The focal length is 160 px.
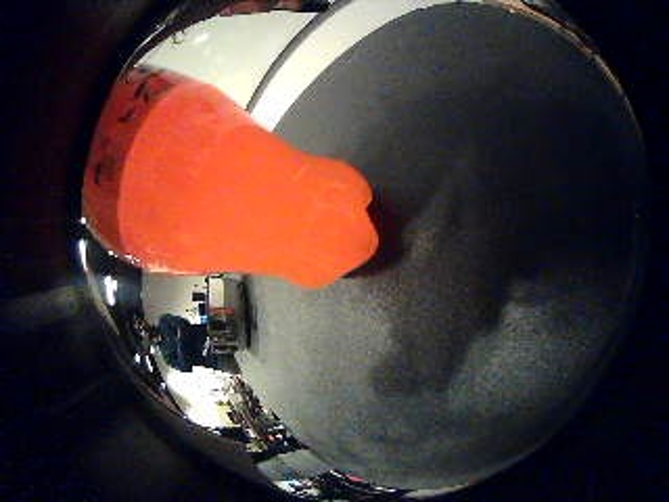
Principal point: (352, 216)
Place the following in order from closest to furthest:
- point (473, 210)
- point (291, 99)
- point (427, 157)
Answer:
point (473, 210) < point (427, 157) < point (291, 99)

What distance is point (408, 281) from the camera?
7.4 centimetres

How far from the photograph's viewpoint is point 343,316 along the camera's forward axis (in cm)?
9.1

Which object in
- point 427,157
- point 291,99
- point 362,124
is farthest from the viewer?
point 291,99

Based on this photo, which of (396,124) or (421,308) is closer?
(421,308)

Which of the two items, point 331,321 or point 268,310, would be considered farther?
point 268,310

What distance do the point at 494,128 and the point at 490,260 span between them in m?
0.07

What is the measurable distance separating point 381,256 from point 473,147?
0.08 metres

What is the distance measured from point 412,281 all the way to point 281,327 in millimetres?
160

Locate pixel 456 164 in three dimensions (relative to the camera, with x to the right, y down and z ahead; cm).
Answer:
(4.9, -2.4, 7.5)

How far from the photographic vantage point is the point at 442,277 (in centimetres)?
6.5

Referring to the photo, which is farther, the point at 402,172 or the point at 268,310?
the point at 268,310

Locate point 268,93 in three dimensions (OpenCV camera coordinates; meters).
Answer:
(-0.362, -0.438, 0.445)

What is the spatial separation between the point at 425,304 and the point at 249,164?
86 millimetres

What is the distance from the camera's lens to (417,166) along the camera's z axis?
91 mm

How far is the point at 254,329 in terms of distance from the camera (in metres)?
0.18

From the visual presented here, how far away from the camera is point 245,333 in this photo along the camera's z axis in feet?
0.63

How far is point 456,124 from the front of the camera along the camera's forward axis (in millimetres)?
81

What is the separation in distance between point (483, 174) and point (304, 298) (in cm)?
15.7

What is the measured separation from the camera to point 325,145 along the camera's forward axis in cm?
17.6

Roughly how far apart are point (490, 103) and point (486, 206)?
2.69 inches

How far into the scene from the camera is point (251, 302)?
0.679 ft

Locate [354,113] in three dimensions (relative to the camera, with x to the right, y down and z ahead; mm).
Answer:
(-12, -106, 159)
